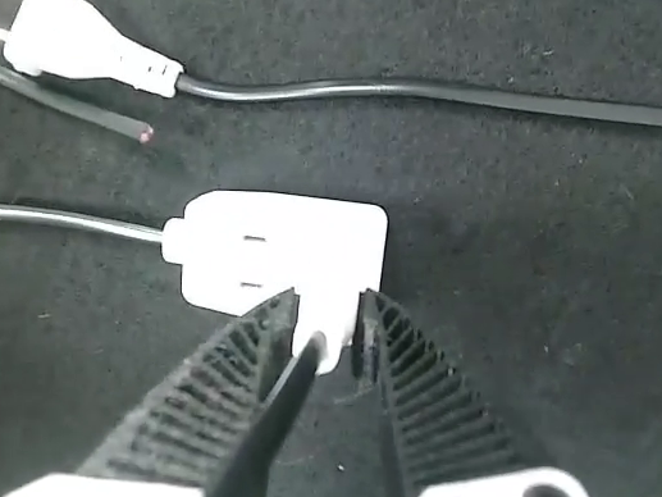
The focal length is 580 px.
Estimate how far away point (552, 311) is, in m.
0.157
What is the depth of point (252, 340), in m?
0.112
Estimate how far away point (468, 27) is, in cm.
14.3
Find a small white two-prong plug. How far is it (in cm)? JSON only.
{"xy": [60, 36], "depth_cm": 13.5}
